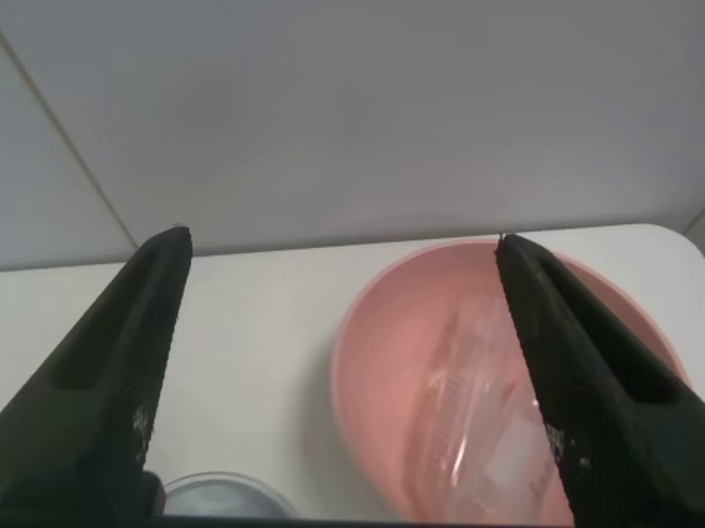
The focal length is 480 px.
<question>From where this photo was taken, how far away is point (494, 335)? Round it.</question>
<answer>Somewhere near 28 cm.</answer>
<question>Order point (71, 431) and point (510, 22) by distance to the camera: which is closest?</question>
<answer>Point (71, 431) sits closer.</answer>
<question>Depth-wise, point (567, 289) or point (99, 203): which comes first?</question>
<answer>Point (567, 289), I think.</answer>
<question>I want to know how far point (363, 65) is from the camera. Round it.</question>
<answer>The depth is 23 cm.</answer>
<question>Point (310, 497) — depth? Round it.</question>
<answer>About 25 cm from the camera.</answer>
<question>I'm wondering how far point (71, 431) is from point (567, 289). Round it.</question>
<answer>They're about 10 cm apart.</answer>
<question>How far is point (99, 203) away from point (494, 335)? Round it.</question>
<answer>I'd say 26 cm.</answer>
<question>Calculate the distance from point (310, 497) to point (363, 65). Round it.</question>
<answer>Estimated: 22 cm.</answer>
